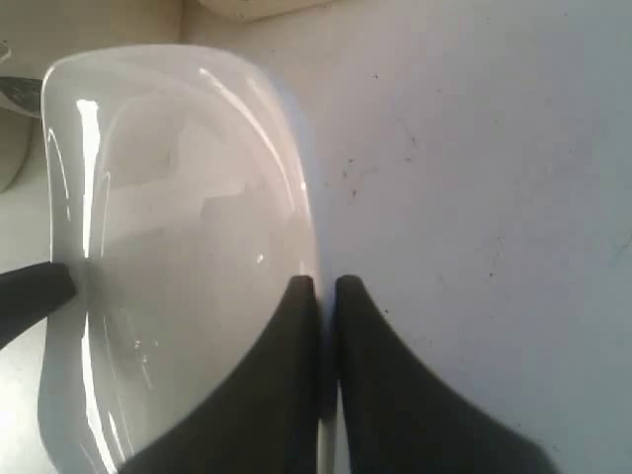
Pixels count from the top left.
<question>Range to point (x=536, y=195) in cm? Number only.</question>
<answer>21.7</answer>
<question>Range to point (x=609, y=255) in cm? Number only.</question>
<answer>19.6</answer>
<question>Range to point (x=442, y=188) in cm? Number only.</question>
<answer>23.9</answer>
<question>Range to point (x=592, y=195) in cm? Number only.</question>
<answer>20.6</answer>
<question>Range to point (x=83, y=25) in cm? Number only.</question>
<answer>29.2</answer>
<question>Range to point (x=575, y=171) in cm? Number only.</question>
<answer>21.2</answer>
